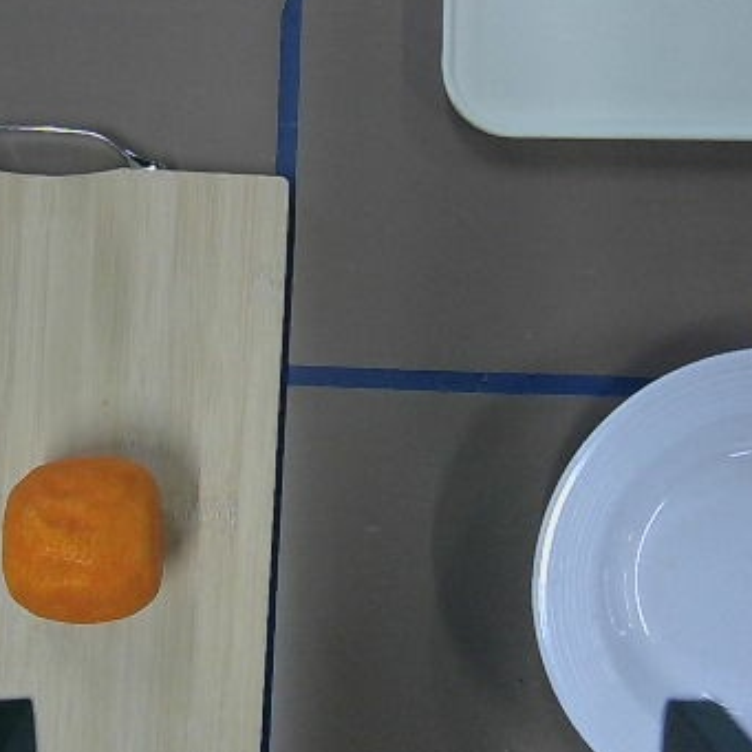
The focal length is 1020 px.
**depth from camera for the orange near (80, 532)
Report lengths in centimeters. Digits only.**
43.6

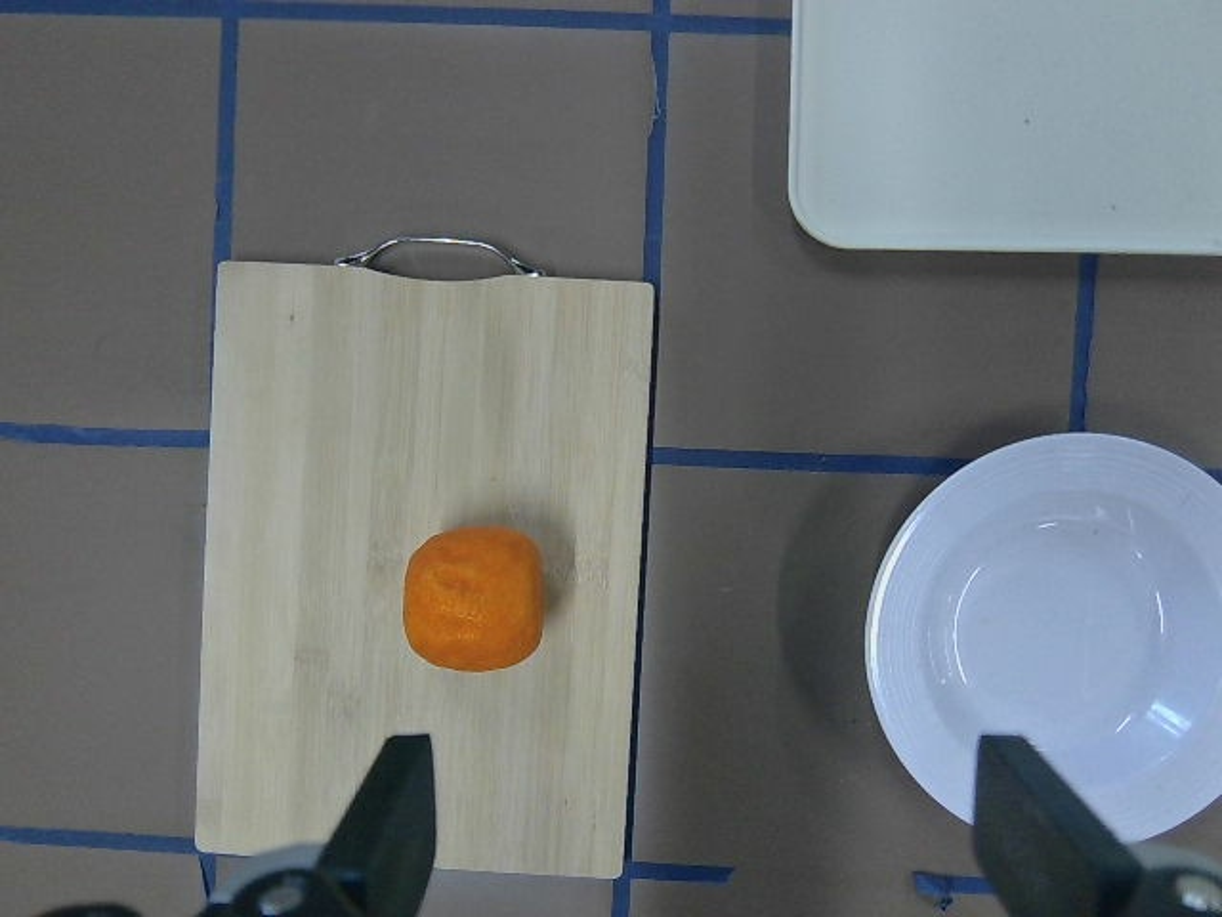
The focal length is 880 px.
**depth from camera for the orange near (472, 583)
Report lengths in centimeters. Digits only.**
43.5

